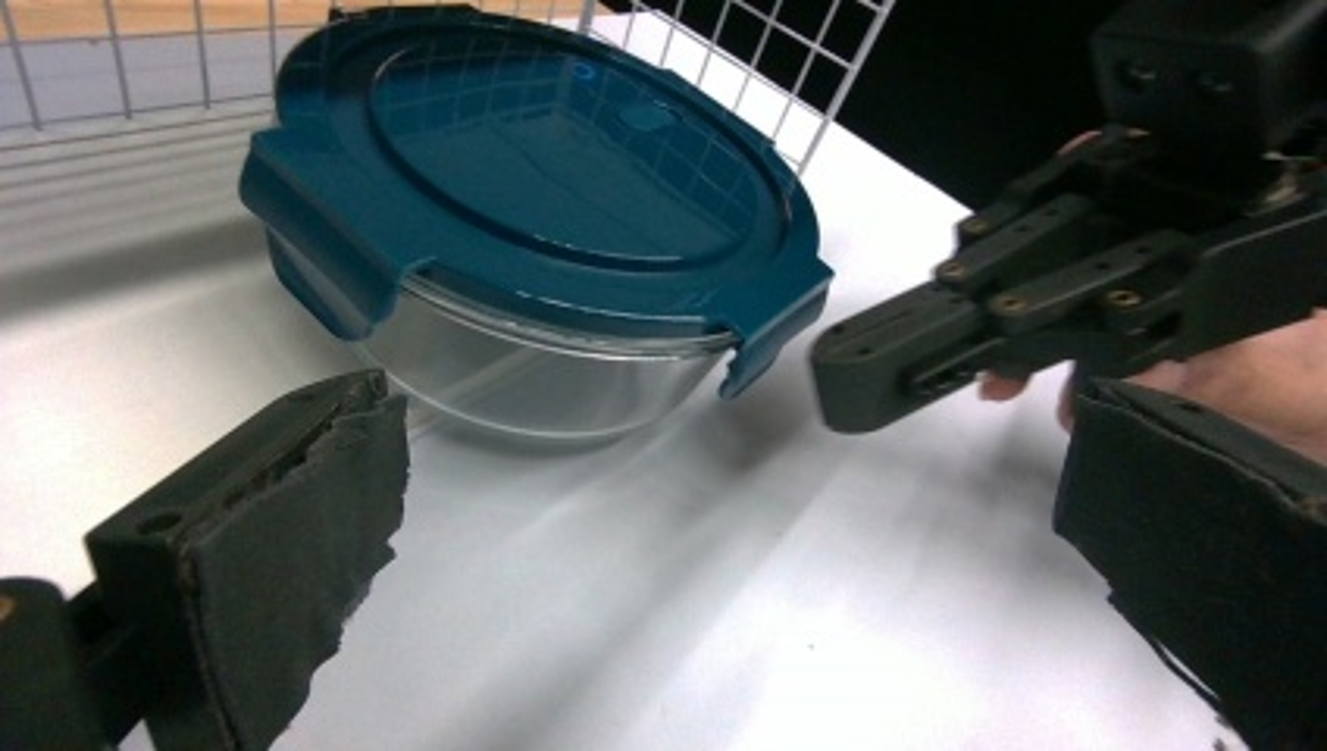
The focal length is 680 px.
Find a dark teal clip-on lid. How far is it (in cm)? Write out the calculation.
Position in the image: (536, 173)
Edges: (250, 150), (817, 234)
Size in the image = √((817 - 250)² + (234 - 150)²) = 573 px
Physical size ≈ 15.3 cm
Distance = focal length × physical size / size in the image = 680 × 15.3 / 573 = 18.2 cm
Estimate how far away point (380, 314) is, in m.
0.14
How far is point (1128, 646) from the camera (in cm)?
24.5
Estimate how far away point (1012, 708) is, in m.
0.21
